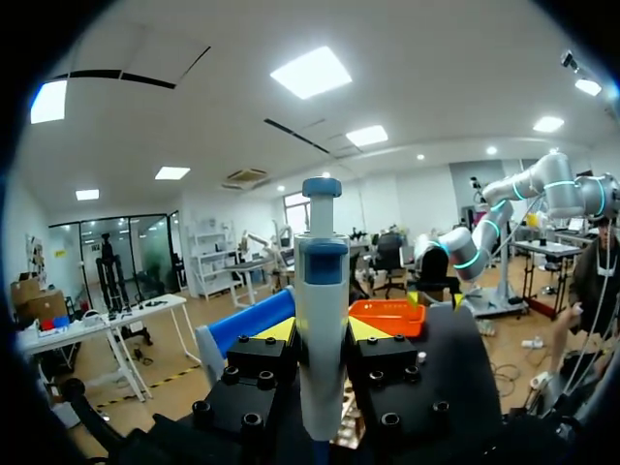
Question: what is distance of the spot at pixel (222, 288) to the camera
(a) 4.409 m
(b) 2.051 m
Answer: a

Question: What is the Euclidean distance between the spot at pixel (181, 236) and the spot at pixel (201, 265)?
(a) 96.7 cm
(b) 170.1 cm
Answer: a

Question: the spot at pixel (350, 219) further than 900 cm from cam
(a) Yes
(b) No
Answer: b

